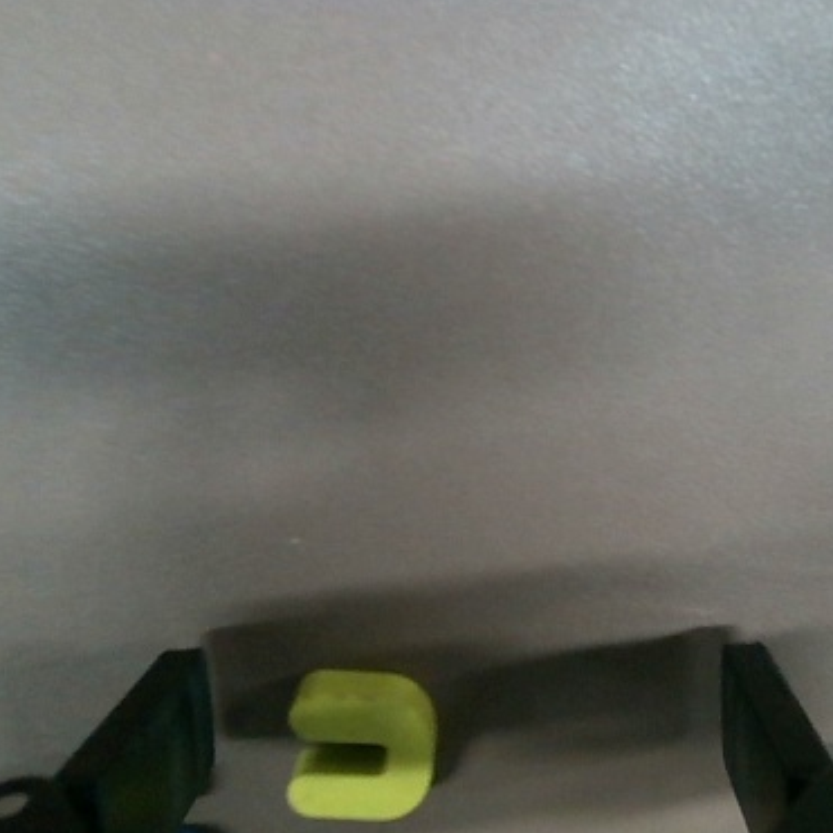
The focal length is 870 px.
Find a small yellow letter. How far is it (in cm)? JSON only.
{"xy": [362, 742], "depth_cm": 14.4}
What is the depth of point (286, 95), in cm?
13.2
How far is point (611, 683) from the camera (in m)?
0.150
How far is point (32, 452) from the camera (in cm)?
14.1
